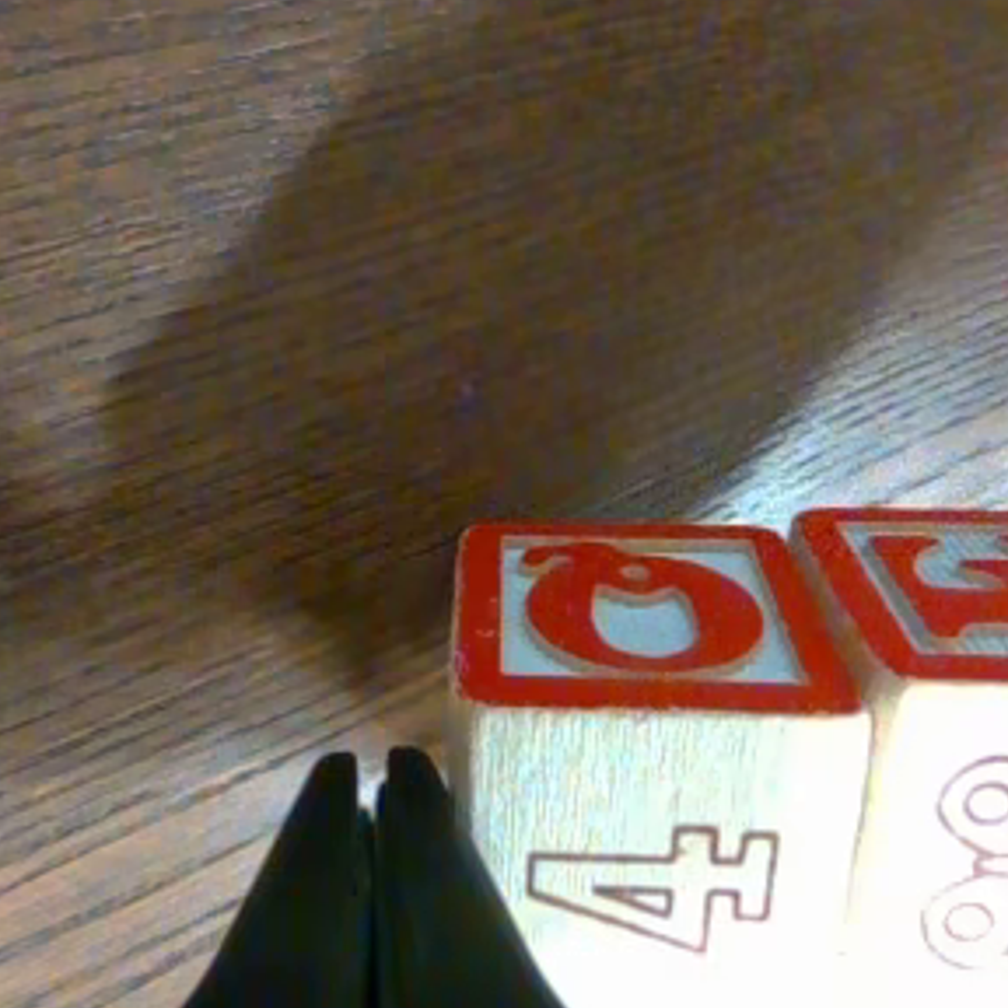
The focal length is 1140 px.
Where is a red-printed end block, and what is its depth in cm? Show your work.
Pixel: (645, 617)
Opposite edges: (456, 619), (820, 619)
Size in the image = 820 - 456 = 364 px
Physical size ~ 2.9 cm
Distance from the camera = focal length * physical size / size in the image = 1140 * 2.9 / 364 = 9.1 cm
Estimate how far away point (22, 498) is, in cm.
8.9
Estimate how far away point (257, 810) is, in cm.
10.8
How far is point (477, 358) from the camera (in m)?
0.10
